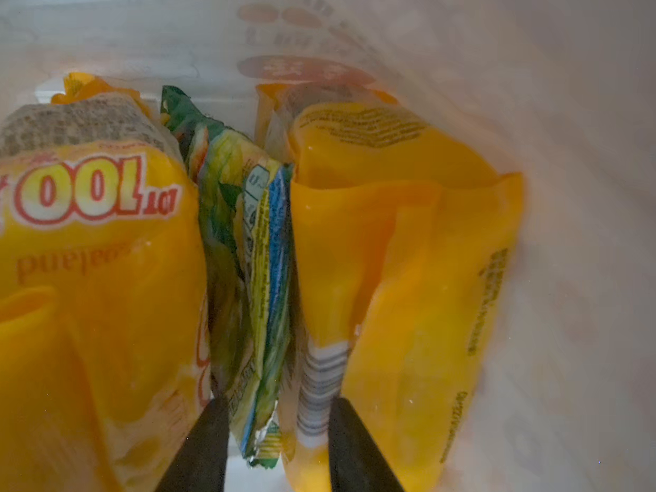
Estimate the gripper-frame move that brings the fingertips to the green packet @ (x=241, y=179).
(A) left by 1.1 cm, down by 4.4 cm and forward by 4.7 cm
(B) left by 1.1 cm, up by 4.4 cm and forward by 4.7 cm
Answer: B
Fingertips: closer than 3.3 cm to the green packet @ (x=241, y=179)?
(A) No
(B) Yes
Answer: A
